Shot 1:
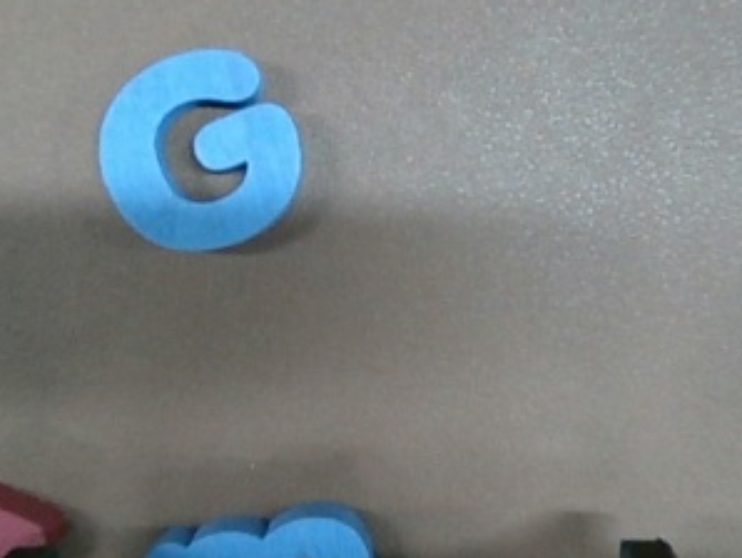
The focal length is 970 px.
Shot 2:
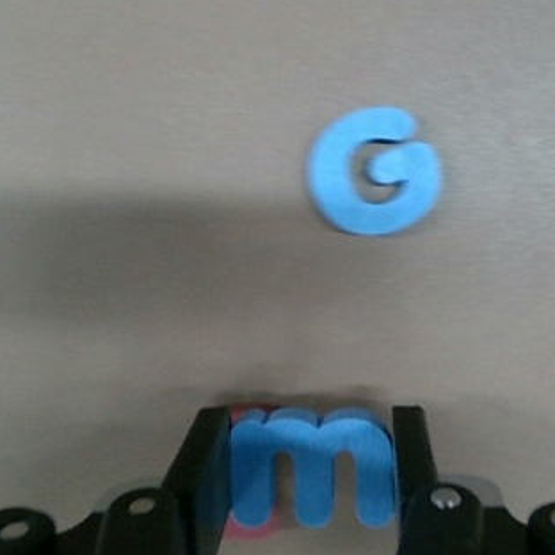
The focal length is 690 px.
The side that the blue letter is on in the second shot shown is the right.
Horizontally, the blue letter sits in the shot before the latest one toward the left.
